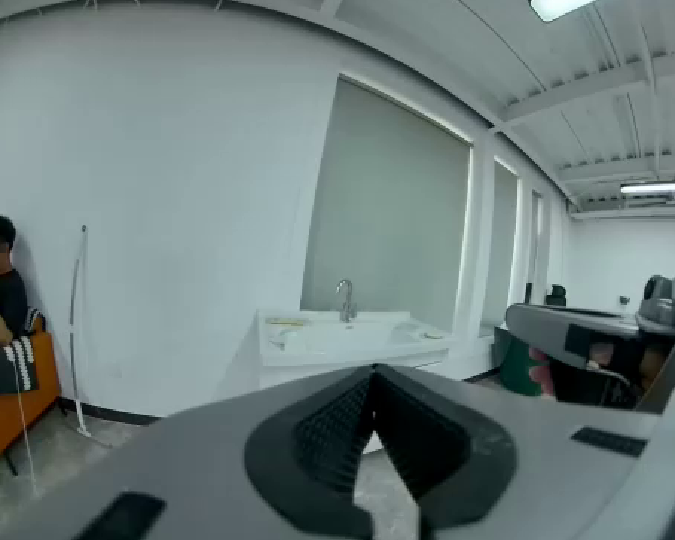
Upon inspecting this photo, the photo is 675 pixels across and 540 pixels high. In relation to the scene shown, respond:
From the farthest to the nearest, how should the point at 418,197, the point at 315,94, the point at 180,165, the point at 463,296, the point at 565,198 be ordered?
1. the point at 565,198
2. the point at 463,296
3. the point at 418,197
4. the point at 315,94
5. the point at 180,165

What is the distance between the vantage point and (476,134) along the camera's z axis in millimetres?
1721

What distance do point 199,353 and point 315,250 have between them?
0.906m

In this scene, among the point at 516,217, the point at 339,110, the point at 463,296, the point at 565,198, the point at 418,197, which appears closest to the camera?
the point at 339,110

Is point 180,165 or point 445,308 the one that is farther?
point 445,308

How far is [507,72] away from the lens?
44.31 inches

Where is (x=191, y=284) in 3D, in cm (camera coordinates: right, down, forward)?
(-75.0, 8.0, 107.6)

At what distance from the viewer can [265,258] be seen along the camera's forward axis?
1.194 m

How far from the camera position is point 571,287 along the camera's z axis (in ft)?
9.116

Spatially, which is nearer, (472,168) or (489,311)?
(472,168)

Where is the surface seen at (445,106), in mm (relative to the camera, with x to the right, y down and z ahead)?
(911, -1462, 1554)

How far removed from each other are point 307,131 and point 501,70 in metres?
1.709

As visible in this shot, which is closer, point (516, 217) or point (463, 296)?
point (463, 296)

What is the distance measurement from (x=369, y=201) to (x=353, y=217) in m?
0.180

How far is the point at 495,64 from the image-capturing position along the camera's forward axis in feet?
3.629

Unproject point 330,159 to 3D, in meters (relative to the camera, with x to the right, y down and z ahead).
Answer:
(-0.060, -0.741, 1.423)

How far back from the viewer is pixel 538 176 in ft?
7.297

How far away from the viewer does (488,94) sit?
4.756ft

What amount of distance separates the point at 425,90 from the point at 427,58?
0.276m

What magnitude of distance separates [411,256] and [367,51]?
165.0cm

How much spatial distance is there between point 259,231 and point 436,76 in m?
1.715

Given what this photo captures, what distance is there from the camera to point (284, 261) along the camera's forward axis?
1.230 metres

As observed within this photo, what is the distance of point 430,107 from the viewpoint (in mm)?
1506
